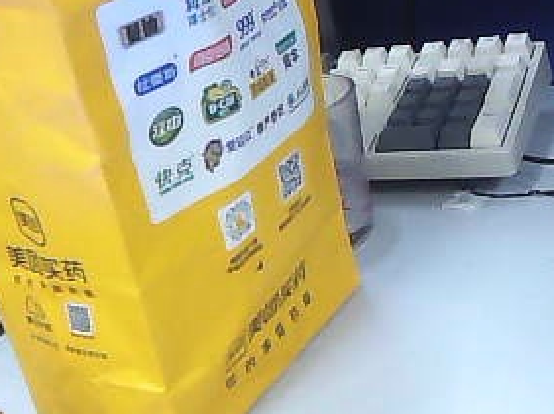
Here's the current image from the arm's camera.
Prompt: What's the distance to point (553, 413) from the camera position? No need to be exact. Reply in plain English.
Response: I'd say 37 cm.

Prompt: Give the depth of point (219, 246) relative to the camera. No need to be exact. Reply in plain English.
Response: Estimated at 36 cm.

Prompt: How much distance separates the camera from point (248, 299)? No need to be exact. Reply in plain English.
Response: Depth: 39 cm.

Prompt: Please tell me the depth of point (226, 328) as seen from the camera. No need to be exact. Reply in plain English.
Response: Close to 38 cm.

